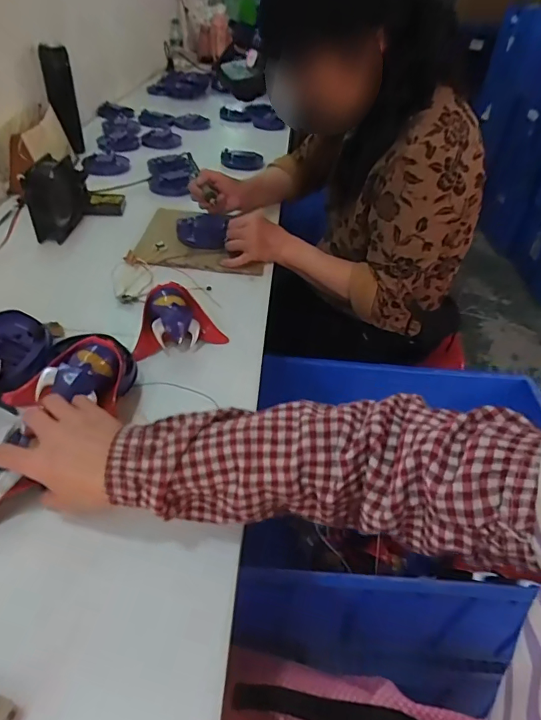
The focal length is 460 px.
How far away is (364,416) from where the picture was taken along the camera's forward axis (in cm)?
37.2

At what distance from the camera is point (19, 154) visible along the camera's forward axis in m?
0.863

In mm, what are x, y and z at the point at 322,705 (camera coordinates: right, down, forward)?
(53, 354, 471)

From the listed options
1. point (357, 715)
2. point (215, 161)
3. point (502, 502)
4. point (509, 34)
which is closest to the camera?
point (502, 502)

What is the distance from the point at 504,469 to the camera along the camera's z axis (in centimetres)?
27.8

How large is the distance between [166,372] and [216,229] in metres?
0.315

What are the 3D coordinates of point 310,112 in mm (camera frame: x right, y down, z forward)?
(69, -430, 798)

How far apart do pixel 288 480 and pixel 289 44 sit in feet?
1.995

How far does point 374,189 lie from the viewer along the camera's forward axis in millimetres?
707

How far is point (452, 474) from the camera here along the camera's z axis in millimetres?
299

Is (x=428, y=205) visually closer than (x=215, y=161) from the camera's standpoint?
Yes

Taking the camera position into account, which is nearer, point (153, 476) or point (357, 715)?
point (153, 476)

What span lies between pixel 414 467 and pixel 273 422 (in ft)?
0.374

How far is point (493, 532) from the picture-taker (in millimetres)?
280

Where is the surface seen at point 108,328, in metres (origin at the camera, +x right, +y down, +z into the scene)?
(-0.241, -0.047, 0.682)

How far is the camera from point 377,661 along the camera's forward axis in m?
0.681

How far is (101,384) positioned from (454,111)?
1.976ft

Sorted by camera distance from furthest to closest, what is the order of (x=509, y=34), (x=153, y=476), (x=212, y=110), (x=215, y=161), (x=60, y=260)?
(x=509, y=34), (x=212, y=110), (x=215, y=161), (x=60, y=260), (x=153, y=476)

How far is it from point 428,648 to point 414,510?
1.604ft

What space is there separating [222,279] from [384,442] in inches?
19.04

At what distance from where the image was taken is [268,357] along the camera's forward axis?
81.2cm

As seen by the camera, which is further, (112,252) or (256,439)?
(112,252)

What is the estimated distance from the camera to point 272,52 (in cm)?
68.1
